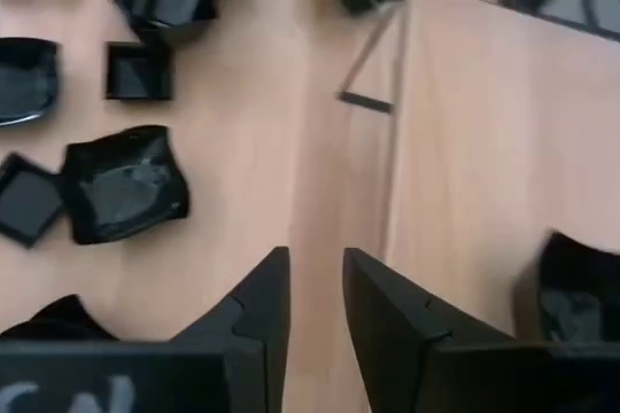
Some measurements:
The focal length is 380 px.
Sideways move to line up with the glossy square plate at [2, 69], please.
Approximately 25.5cm left.
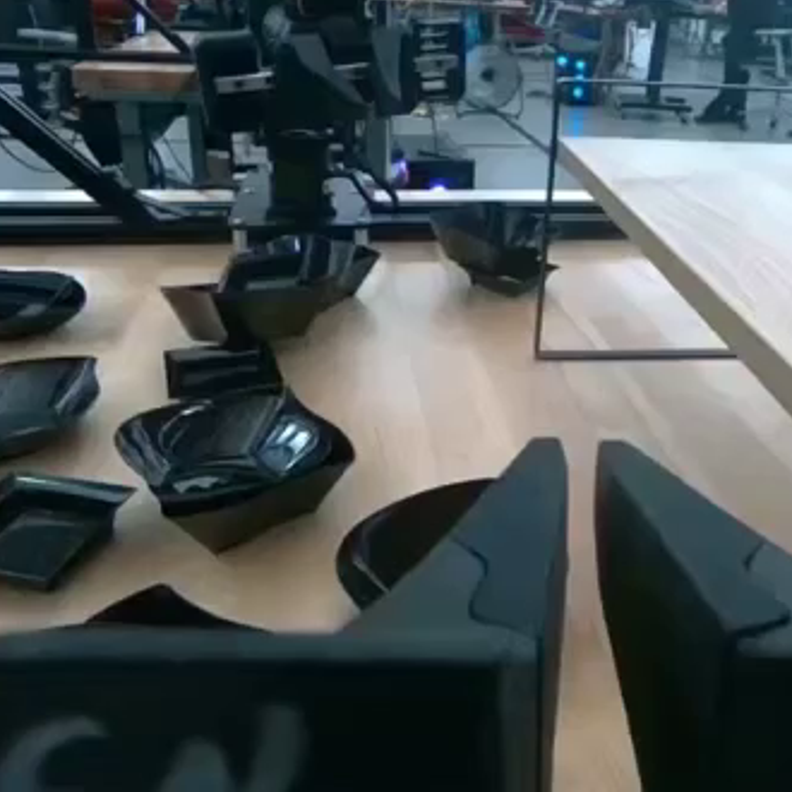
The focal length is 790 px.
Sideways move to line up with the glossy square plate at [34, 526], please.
Approximately 20.4cm left.
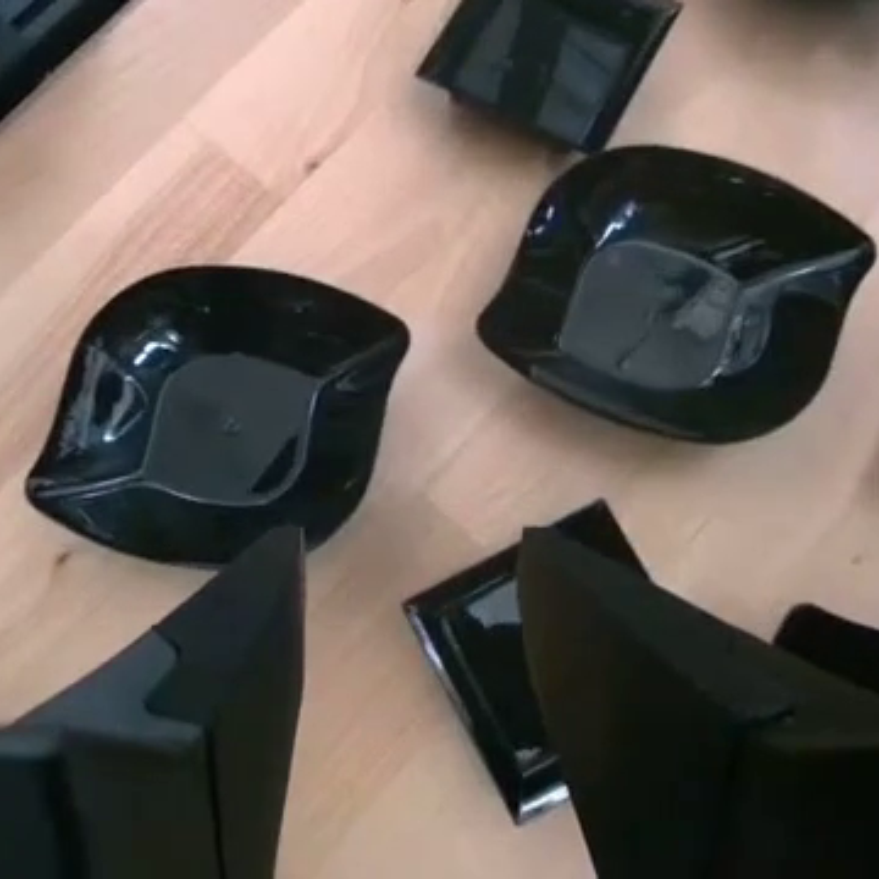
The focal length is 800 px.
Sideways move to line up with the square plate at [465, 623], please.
Approximately 2.7cm right.
